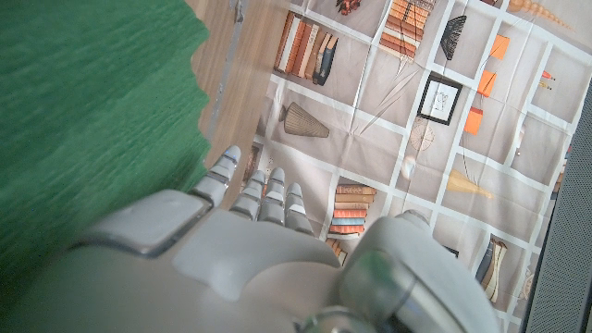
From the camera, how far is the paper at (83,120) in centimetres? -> 7.9 cm
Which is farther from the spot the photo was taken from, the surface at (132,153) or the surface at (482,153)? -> the surface at (482,153)
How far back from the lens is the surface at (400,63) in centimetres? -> 53.5 cm
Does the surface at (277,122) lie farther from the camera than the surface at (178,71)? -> yes
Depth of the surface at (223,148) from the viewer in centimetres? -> 30.6 cm
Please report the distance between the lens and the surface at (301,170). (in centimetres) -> 52.6 cm
